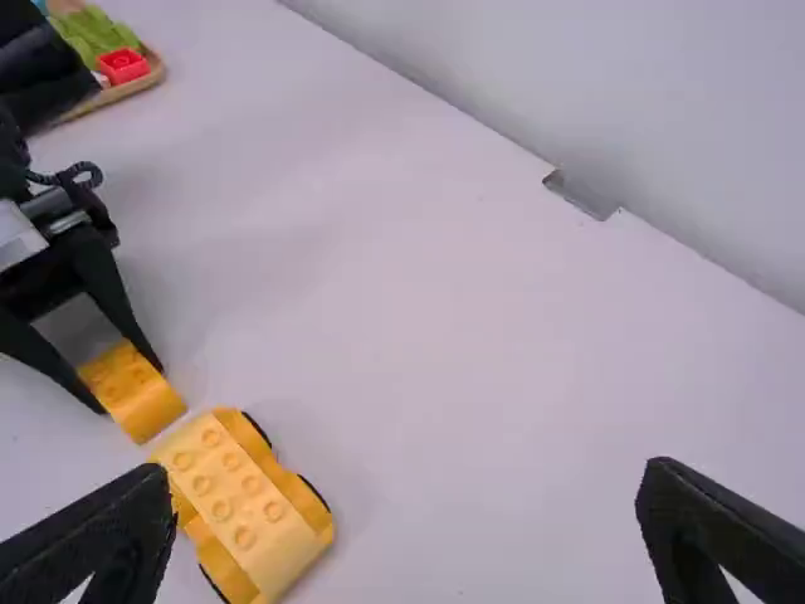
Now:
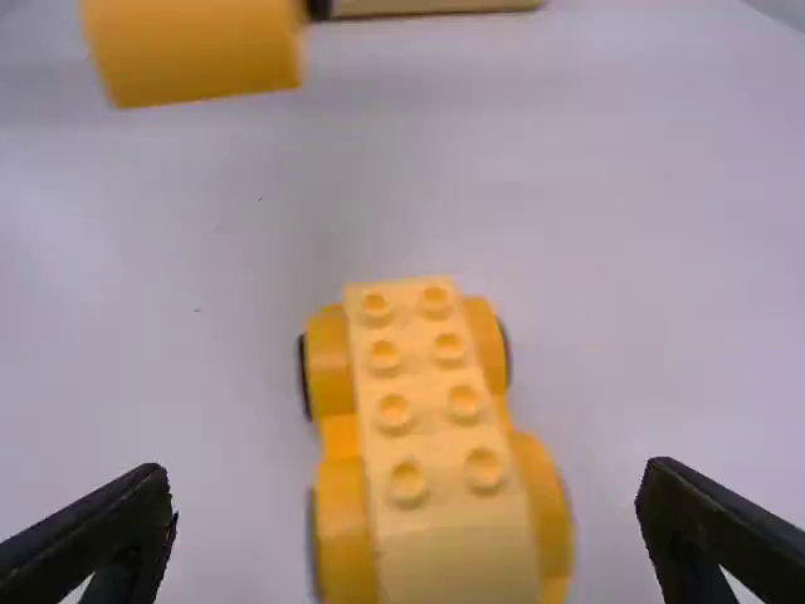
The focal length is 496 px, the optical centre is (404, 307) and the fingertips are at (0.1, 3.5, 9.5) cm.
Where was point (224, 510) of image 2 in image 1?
out of view
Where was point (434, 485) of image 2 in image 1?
[255, 531]
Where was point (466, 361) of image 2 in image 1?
[242, 462]
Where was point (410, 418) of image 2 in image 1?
[230, 507]
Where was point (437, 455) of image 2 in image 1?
[250, 517]
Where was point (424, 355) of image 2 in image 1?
[220, 471]
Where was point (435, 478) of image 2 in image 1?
[254, 528]
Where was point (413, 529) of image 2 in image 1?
[255, 555]
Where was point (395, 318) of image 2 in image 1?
[196, 459]
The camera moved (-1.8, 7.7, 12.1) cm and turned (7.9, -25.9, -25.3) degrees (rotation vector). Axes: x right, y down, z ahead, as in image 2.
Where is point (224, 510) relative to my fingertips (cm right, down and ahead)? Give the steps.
Same point in image 1: out of view, so can't triangulate
Depth by eye ≈ 13.6 cm
Right of the camera = (x - centre x) × depth / focal length = (224 - 404) × 13.6 / 496 = -4.9 cm
Down from the camera = (y - centre y) × depth / focal length = (510 - 307) × 13.6 / 496 = 5.6 cm
From the fingertips = (right, down, depth) - fingertips = (-4.9, 5.6, 13.6) - (0.1, 3.5, 9.5) = (-5.0, 2.1, 4.1) cm
Between the fingers? no
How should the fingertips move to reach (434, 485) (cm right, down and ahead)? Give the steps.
Same point in image 1: (255, 531)
Lens distortion: small
Without the rotation = (255, 531) rotated by (-7.9, 25.9, 25.3) degrees = (379, 559)
Disparity in y = 559 - 485 = 74 px
Pixels from centre = 559 - 307 = 252 px
Depth = (focal length × move down - pixels from centre × move ahead) / disparity = (496 × 7.7 - 252 × 12.1) / 74 = (3819.2 - 3049.2) / 74 = 770 / 74 = 10.4 cm
Right of the camera = (x - centre x) × depth / focal length = (434 - 404) × 10.4 / 496 = 0.6 cm
Down from the camera = (y - centre y) × depth / focal length = (485 - 307) × 10.4 / 496 = 3.7 cm
From the fingertips = (right, down, depth) - fingertips = (0.6, 3.7, 10.4) - (0.1, 3.5, 9.5) = (0.5, 0.2, 0.9) cm
Between the fingers? maybe
